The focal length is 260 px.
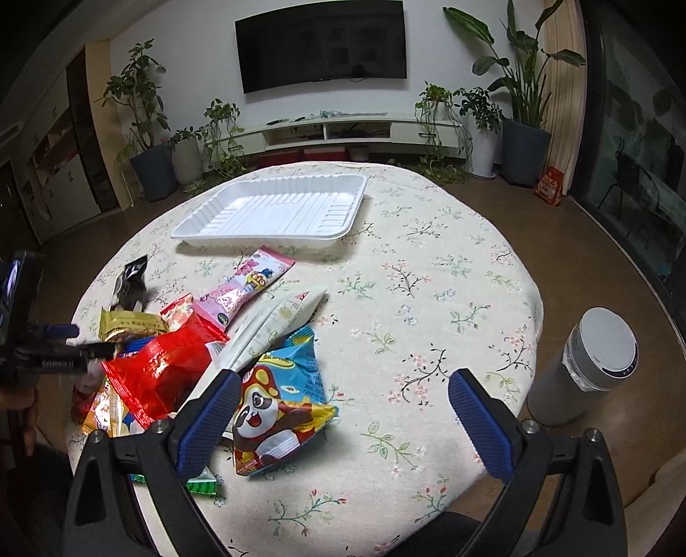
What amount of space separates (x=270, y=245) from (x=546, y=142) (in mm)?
2522

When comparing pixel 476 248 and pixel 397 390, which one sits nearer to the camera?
pixel 397 390

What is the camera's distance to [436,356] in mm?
194

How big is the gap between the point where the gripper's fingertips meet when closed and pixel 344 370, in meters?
0.06

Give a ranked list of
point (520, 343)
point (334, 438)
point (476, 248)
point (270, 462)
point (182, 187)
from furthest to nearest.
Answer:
point (182, 187), point (476, 248), point (520, 343), point (334, 438), point (270, 462)

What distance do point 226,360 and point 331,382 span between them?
0.08 meters

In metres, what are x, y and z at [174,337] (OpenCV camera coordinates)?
(-0.126, 0.031, 0.164)

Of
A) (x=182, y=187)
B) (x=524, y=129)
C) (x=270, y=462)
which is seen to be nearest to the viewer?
(x=270, y=462)

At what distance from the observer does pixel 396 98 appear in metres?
1.77

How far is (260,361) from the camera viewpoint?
0.16m

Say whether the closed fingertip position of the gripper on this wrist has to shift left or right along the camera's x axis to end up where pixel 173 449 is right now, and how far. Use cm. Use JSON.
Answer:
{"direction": "left", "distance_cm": 5.1}

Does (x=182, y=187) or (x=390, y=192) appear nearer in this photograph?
(x=390, y=192)

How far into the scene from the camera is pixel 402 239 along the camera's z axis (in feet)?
1.01

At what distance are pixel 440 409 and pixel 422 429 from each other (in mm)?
20

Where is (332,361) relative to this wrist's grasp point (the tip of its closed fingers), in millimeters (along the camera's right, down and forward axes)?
(-10, 13, 67)

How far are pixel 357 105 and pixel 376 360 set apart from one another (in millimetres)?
2372

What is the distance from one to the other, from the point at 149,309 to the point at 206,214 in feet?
0.71

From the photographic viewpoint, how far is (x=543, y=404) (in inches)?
19.12

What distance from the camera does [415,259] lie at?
27.7 centimetres

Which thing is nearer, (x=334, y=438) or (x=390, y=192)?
(x=334, y=438)

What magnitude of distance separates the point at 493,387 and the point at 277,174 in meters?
0.59

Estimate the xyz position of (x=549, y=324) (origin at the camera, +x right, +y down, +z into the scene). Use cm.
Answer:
(80.9, 11.1, 80.1)

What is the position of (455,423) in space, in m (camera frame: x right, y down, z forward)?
(0.076, 0.088, 0.155)

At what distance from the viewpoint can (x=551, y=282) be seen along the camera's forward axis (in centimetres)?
96.0

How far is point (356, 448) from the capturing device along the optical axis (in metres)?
0.15

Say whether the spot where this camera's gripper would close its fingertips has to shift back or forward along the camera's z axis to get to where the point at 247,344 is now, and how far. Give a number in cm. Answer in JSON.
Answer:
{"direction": "forward", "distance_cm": 3.4}

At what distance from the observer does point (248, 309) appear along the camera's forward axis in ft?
0.79
